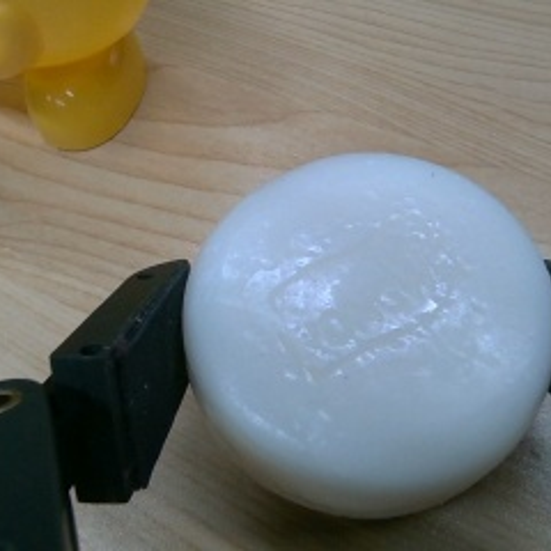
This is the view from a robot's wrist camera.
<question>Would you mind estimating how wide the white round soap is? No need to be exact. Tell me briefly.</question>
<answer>Approximately 6 cm.</answer>
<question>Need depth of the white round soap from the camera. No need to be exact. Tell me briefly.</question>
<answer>Estimated at 7 cm.</answer>
